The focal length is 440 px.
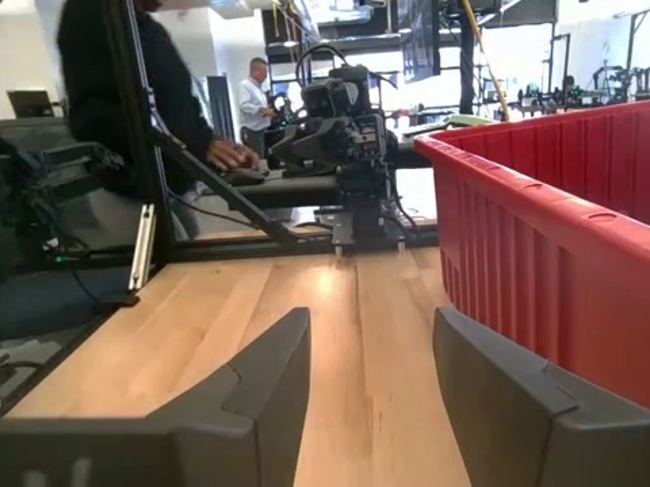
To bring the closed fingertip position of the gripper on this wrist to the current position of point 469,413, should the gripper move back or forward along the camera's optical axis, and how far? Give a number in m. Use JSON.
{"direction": "back", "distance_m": 0.024}

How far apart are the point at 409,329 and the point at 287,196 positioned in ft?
2.170

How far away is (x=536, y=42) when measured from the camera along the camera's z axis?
5331 mm

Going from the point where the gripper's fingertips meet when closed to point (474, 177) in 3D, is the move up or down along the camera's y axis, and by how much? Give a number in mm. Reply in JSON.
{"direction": "up", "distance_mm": 65}

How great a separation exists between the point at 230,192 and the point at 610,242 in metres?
0.665

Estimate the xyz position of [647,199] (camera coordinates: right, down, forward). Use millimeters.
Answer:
(435, -59, 576)

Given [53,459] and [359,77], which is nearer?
[53,459]

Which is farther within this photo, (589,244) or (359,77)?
(359,77)

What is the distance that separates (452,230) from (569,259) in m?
0.268

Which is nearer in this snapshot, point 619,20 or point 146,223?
point 146,223

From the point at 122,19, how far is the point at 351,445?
0.689 metres

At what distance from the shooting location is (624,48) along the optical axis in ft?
15.638

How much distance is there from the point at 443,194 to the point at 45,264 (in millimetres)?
734

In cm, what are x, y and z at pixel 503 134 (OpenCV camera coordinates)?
(22.8, -13.9, 55.6)

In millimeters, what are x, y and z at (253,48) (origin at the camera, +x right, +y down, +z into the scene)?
(-951, -2630, 5946)

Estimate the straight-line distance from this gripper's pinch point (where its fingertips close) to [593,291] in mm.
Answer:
132

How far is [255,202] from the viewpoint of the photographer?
1109mm

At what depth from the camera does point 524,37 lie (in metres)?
5.339

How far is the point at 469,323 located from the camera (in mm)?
93

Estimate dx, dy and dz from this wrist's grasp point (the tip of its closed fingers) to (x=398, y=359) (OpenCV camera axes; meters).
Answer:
(0.061, 0.097, 0.332)

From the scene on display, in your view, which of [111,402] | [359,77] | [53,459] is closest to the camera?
[53,459]

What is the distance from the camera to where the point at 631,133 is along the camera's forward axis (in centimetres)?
55.3

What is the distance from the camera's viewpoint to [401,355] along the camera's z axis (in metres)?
0.446

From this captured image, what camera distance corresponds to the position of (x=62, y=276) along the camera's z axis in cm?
78.8

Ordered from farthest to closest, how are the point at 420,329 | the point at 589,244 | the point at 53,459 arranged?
the point at 420,329 > the point at 589,244 > the point at 53,459

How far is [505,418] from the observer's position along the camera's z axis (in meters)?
0.071

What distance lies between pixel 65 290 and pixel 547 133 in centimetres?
76.2
